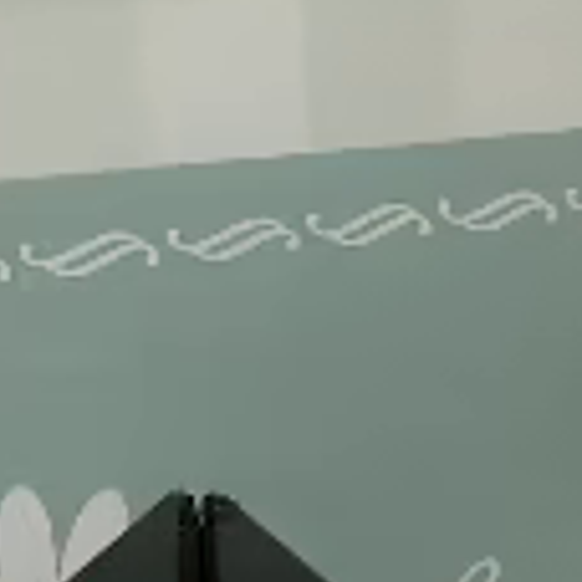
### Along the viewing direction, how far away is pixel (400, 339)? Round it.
0.31 meters

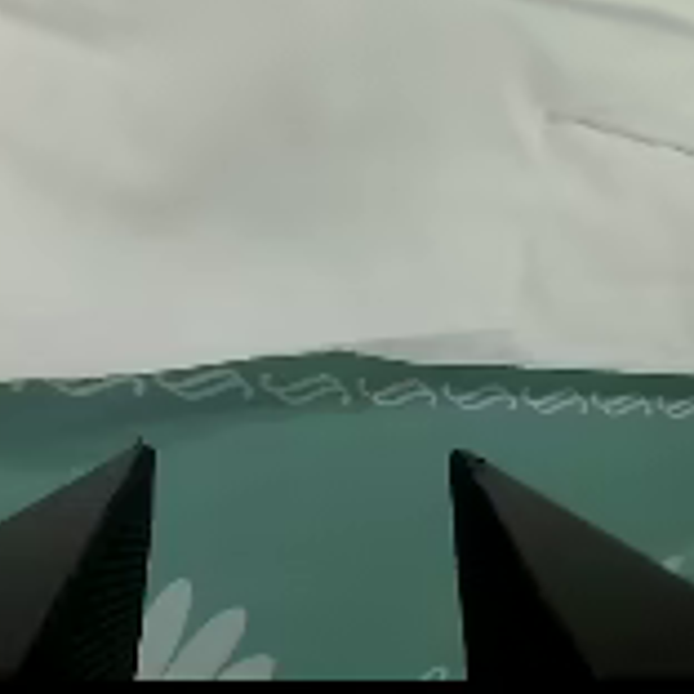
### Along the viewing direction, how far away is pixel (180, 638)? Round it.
0.31 meters

